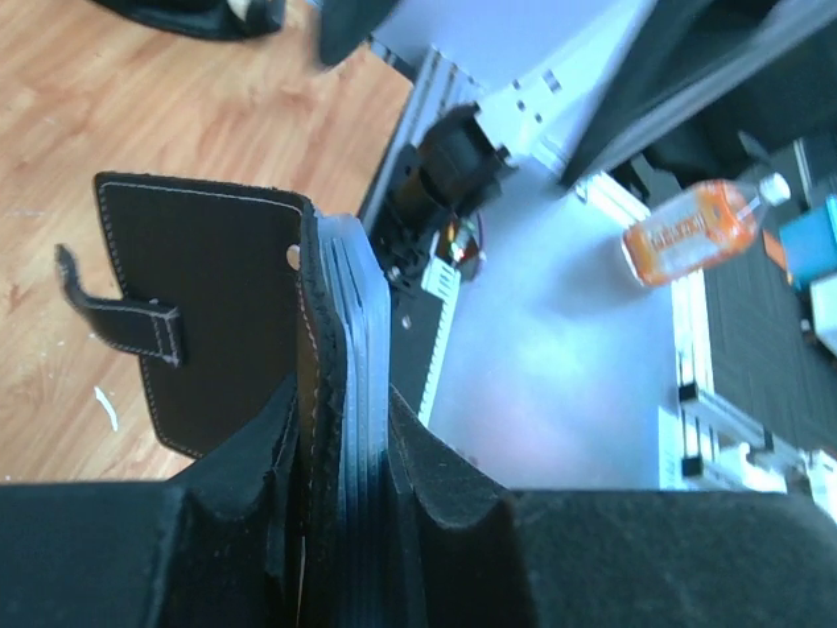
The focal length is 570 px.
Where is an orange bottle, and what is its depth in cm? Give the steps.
Position in the image: (699, 231)
Edge pixels: (690, 189), (725, 259)
Size in pixels = sqrt((725 - 690)^2 + (259 - 189)^2) = 78 px
Physical size: about 10.2 cm
Depth = focal length * physical size / size in pixels = 570 * 10.2 / 78 = 74.5 cm
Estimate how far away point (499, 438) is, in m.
0.576
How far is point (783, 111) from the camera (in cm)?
204.3
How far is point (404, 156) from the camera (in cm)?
65.7
